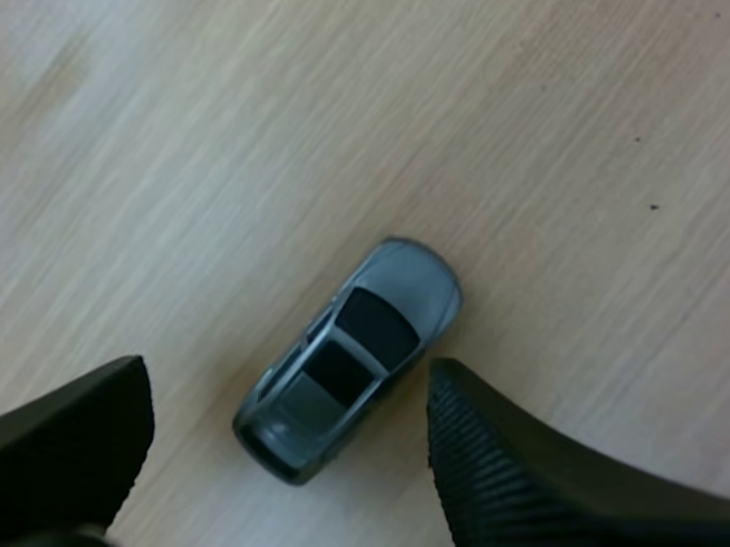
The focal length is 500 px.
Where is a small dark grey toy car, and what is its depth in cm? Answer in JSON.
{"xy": [401, 300], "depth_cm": 12.0}
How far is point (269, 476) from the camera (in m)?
0.14
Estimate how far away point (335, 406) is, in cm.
11.5
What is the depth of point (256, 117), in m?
0.15
